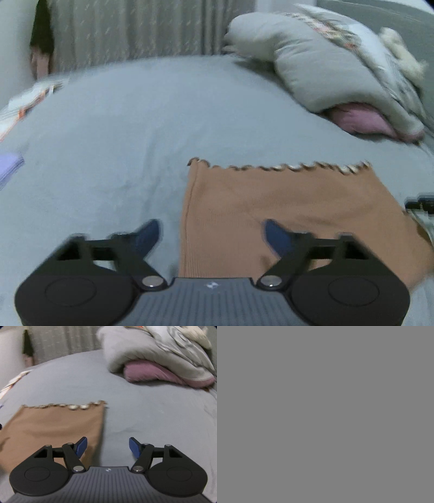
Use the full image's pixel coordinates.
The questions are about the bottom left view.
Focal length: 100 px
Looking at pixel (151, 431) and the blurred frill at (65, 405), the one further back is the blurred frill at (65, 405).
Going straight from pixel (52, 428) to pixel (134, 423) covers 198 millimeters.
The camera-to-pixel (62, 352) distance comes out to 1775 millimeters.
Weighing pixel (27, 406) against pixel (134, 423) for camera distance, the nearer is pixel (134, 423).
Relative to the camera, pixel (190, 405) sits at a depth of 250 millimeters.
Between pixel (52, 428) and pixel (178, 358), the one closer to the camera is pixel (52, 428).
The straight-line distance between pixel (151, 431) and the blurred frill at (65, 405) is 233 millimeters.
